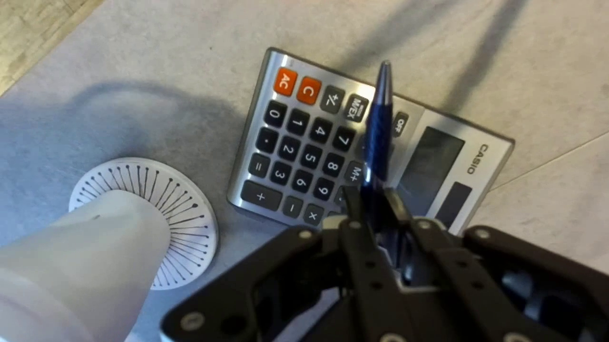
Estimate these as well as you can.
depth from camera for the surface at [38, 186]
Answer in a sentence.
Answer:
Seen from the camera, the surface at [38, 186] lies at a depth of 244 millimeters.
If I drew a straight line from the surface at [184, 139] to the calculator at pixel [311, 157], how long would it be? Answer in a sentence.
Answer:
A straight line from the surface at [184, 139] to the calculator at pixel [311, 157] would be 84 millimeters long.
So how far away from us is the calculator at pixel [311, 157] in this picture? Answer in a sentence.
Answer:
The z-distance from the camera to the calculator at pixel [311, 157] is 206 millimeters.
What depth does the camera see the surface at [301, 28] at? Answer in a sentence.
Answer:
The picture puts the surface at [301, 28] at a depth of 194 millimeters.
